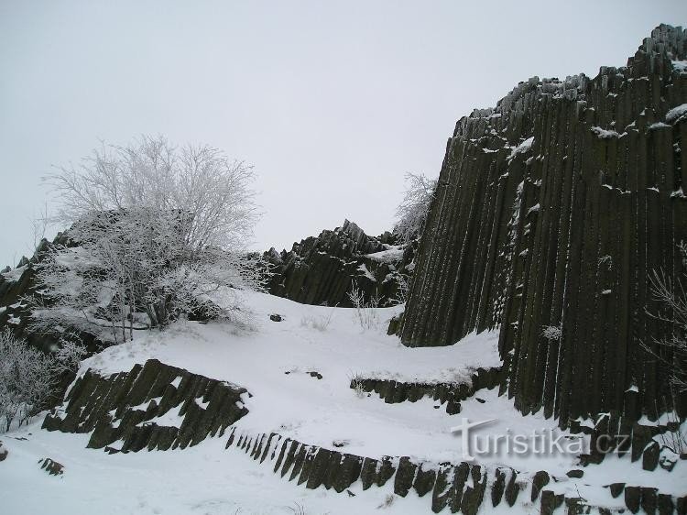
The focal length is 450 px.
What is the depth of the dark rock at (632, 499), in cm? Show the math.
Edge pixels: (634, 486), (634, 514)
Actual span ≈ 35.9 cm
Apparent span = 514 - 486 = 28 px
Depth = focal length · actual span / apparent span = 450 · 35.9 / 28 = 577.0 cm
